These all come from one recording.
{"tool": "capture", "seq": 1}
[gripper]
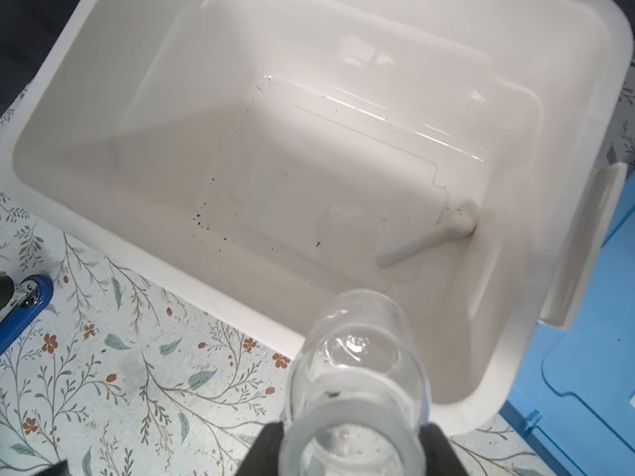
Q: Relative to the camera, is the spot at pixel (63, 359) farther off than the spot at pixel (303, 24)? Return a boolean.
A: true
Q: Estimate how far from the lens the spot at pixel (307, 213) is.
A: ~37.4 cm
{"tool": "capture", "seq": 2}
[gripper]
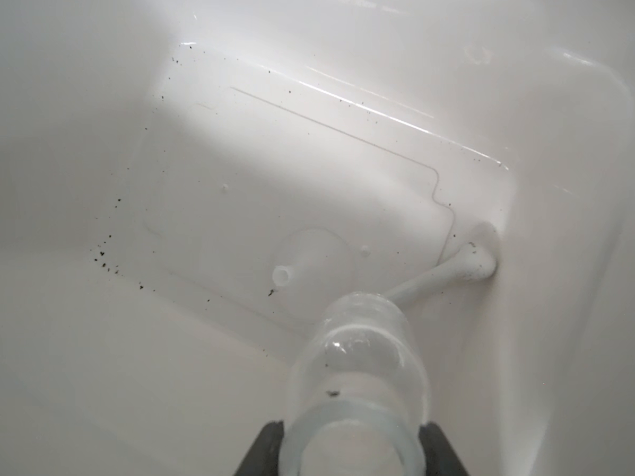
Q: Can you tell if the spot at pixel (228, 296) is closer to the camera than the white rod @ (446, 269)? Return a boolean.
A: false
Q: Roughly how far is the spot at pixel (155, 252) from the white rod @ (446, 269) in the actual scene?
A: ~21.3 cm
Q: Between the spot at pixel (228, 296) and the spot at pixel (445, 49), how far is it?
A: ~20.5 cm
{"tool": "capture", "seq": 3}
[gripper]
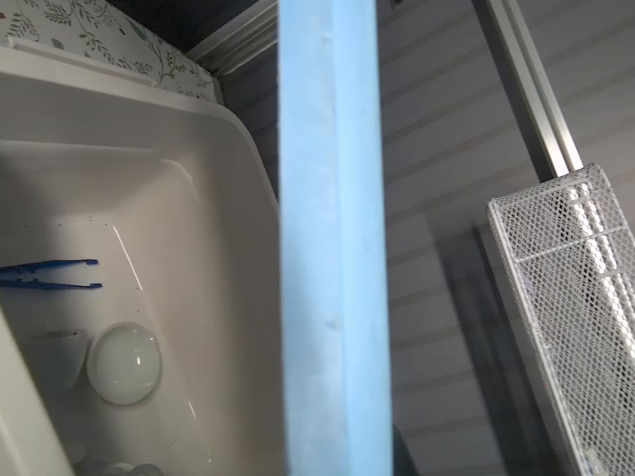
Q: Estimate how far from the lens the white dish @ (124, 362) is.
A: ~34.8 cm
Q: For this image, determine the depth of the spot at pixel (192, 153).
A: ~33.4 cm
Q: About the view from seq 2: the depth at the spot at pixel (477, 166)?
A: ~23.4 cm
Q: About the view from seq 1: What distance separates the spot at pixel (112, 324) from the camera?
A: ~40.2 cm
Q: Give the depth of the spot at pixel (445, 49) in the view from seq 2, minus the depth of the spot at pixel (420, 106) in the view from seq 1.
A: -16.3 cm
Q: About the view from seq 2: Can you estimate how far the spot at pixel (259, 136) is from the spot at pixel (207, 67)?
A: ~6.5 cm
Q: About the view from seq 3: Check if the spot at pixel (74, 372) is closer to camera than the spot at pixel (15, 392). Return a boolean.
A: false
